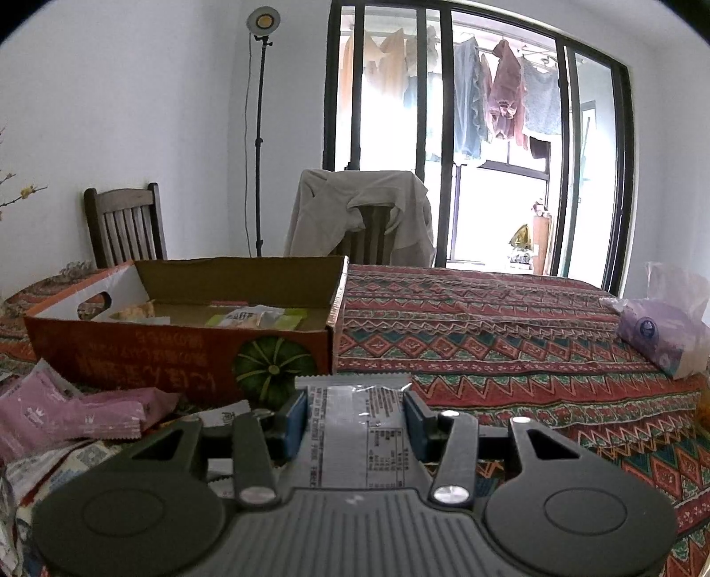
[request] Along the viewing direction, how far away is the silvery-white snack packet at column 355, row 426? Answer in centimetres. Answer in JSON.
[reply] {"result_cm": 11.9}
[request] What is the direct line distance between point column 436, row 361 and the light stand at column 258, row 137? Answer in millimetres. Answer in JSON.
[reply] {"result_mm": 1658}
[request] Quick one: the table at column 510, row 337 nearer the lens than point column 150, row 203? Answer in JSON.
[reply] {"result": true}
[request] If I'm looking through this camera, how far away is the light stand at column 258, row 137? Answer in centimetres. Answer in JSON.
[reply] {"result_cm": 149.3}
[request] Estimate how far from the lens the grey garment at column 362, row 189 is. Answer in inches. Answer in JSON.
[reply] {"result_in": 43.9}
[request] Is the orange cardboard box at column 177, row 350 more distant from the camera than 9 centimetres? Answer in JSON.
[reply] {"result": true}
